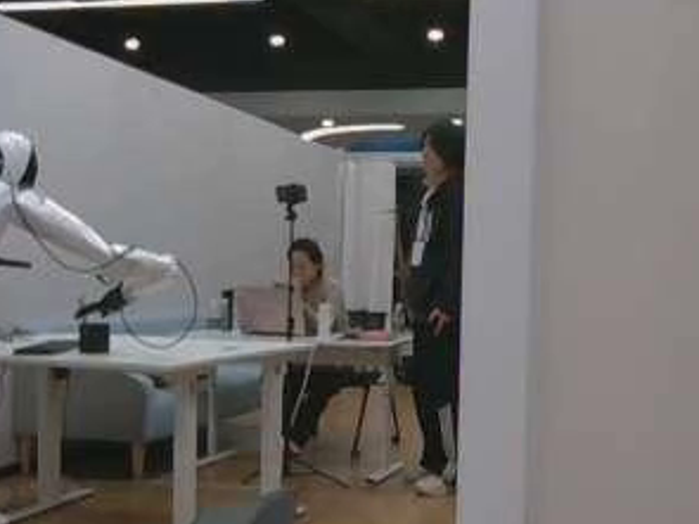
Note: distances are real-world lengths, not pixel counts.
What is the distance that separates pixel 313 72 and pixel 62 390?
399.7 centimetres

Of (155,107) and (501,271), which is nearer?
(501,271)

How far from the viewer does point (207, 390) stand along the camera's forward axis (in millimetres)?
4800

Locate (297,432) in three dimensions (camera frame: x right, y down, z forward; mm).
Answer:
(-255, 855, 4727)

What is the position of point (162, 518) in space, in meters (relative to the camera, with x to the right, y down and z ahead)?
(-0.732, 1.012, 3.777)

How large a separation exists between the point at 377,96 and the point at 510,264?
649.6cm

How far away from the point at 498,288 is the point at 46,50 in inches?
175.41

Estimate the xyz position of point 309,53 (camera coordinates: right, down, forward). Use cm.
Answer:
(-29.4, -158.6, 727.2)

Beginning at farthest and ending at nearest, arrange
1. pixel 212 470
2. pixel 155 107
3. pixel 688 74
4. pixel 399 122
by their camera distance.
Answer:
pixel 399 122 > pixel 155 107 > pixel 212 470 > pixel 688 74

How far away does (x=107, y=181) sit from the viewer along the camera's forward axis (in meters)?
5.189

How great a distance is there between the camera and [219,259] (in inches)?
243.99

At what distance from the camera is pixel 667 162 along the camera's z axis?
71.0 cm

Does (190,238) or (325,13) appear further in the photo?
(325,13)

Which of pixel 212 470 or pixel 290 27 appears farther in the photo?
pixel 290 27

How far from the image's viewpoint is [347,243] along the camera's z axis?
6.221 metres

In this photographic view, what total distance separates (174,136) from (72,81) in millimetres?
898

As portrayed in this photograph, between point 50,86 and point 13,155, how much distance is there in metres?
2.006

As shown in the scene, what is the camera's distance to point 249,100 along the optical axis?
7.440 m

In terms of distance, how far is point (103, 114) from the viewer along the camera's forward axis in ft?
16.980

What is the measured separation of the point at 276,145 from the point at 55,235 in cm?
425.5

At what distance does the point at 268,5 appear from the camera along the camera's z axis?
7.339 meters

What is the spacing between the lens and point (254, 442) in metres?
5.403

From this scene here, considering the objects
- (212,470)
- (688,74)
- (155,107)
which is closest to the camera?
(688,74)
